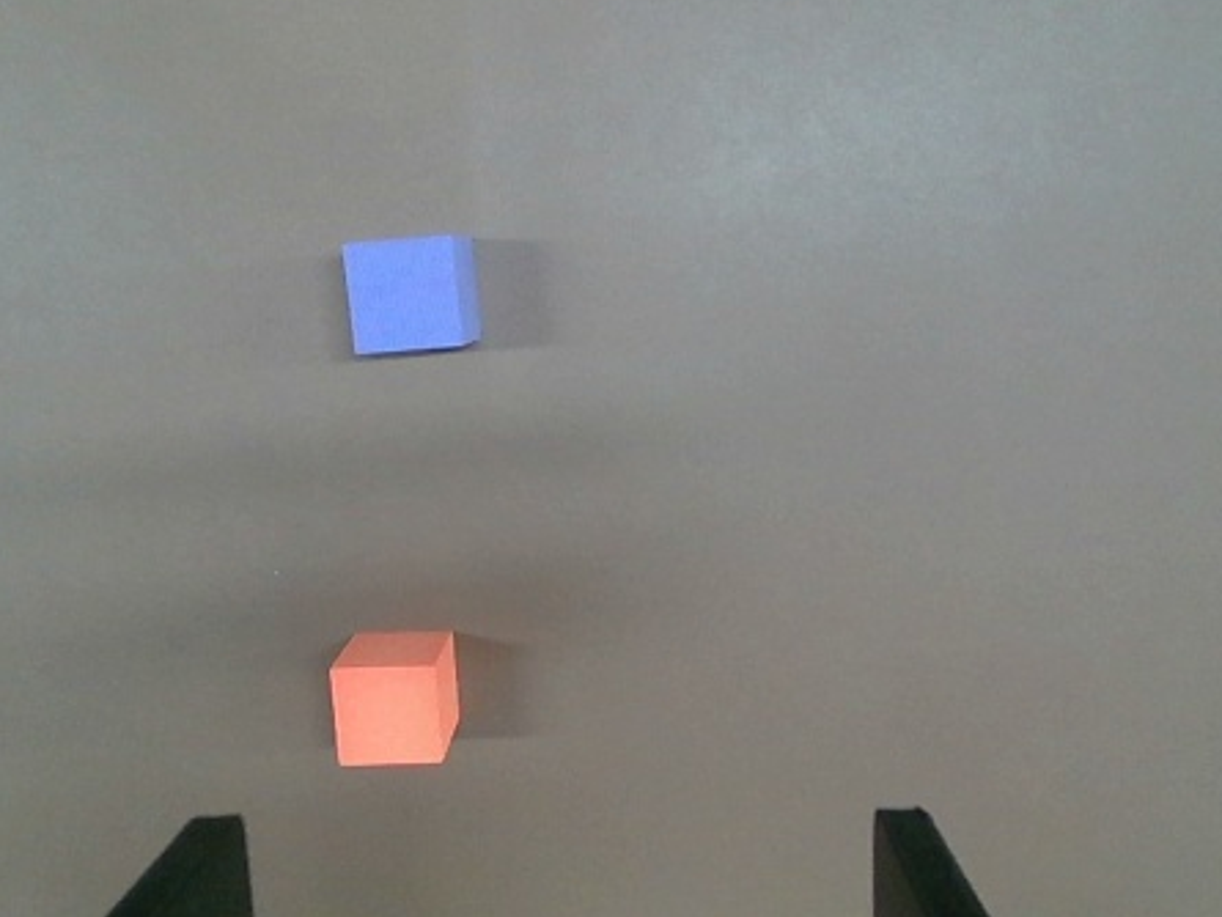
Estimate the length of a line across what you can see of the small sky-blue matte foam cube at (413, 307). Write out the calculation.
Physical span ≈ 6.0 cm
Edge pixels: (408, 237), (416, 349)
Span in the image = √((416 - 408)² + (349 - 237)²) = 112 px
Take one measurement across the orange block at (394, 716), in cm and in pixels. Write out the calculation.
Physical span ≈ 7.9 cm
Edge pixels: (394, 632), (394, 764)
Span in the image = 764 - 632 = 132 px
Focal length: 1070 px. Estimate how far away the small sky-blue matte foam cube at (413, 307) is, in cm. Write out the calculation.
Depth = focal length × physical span / span in the image = 1070 × 6.0 / 112 = 57.3 cm
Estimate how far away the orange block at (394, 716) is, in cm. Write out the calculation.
Depth = focal length × physical span / span in the image = 1070 × 7.9 / 132 = 64.0 cm
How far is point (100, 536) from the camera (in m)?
0.660
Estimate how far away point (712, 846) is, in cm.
68.4
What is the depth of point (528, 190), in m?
0.614
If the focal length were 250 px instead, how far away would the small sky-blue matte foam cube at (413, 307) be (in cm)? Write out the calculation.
Depth = focal length × physical span / span in the image = 250 × 6.0 / 112 = 13.4 cm
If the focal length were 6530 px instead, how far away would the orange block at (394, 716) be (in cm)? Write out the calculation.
Depth = focal length × physical span / span in the image = 6530 × 7.9 / 132 = 390.8 cm
